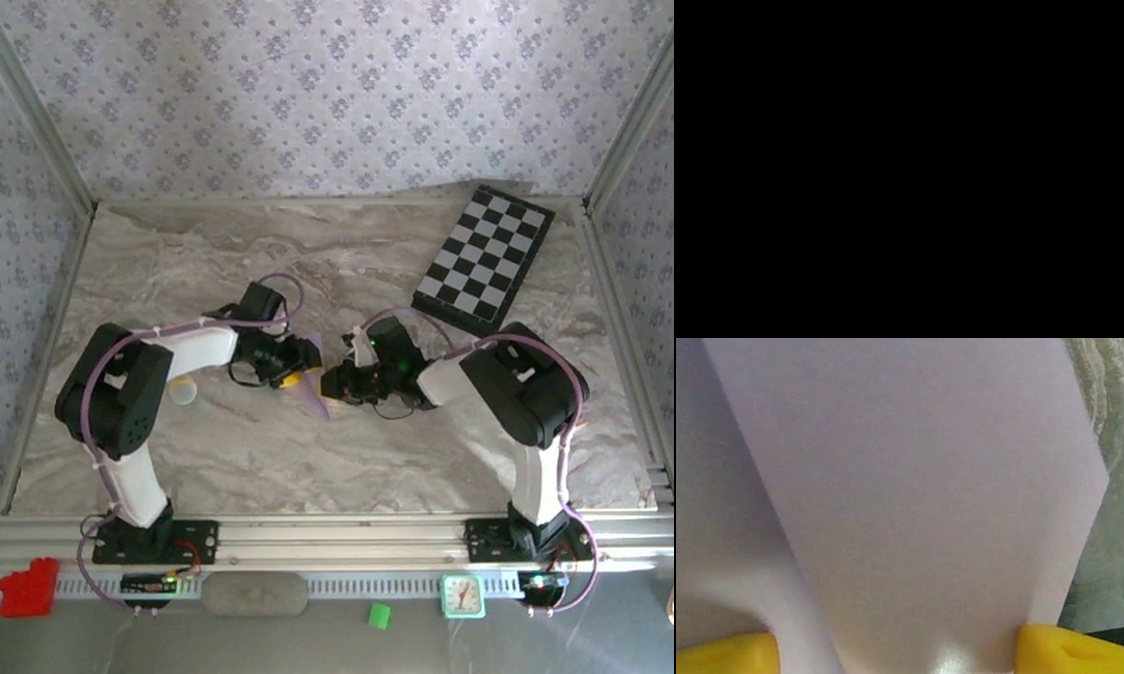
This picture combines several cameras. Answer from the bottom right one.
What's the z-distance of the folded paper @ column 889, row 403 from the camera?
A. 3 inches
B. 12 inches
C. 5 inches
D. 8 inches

A

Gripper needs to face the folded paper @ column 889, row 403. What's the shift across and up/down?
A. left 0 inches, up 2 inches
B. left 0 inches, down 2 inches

A

